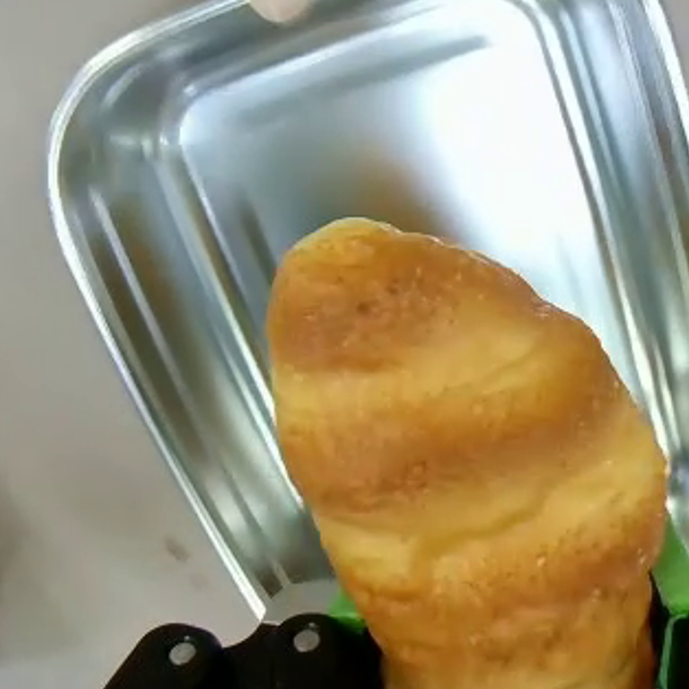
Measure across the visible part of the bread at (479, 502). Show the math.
Actual size ≈ 4.9 cm
Endpoints: (329, 562), (653, 433)
Size in the image = √((653 − 329)² + (562 − 433)²) = 349 px
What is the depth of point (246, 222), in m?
0.200
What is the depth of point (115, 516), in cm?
23.0
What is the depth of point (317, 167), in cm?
19.7
